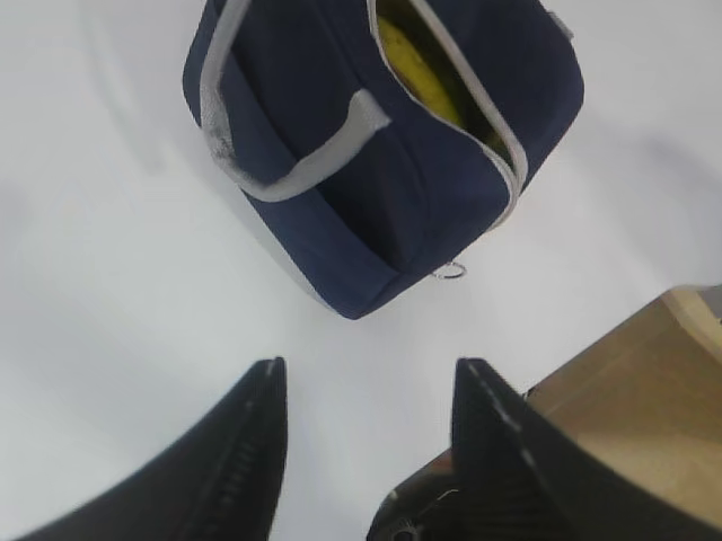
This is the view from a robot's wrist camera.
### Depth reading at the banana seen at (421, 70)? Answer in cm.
32.7 cm

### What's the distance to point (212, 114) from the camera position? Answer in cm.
33.4 cm

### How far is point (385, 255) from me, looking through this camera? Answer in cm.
32.4 cm

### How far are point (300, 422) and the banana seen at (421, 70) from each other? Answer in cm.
26.2 cm

